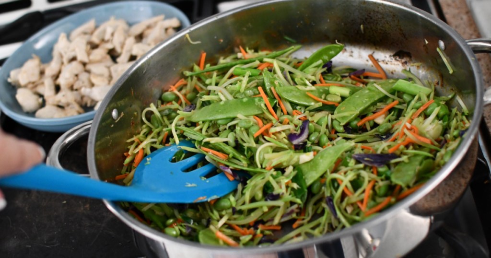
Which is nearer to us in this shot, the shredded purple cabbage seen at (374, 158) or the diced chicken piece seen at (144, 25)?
shredded purple cabbage
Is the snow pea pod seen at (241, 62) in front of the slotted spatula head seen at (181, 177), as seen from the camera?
No.
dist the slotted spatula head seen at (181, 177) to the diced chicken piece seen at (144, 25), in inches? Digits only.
9.7
